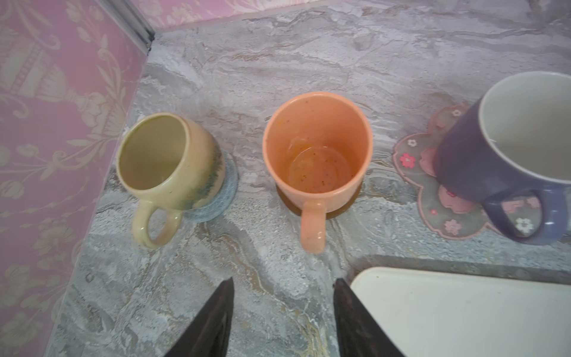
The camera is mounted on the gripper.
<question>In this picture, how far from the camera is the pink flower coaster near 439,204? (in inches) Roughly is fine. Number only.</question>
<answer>9</answer>
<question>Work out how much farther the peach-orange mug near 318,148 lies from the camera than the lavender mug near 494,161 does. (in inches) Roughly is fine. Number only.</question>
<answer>4</answer>
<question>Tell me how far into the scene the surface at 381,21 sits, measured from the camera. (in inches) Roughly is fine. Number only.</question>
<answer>13</answer>
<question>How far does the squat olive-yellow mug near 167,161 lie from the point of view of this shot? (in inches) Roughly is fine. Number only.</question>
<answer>10</answer>
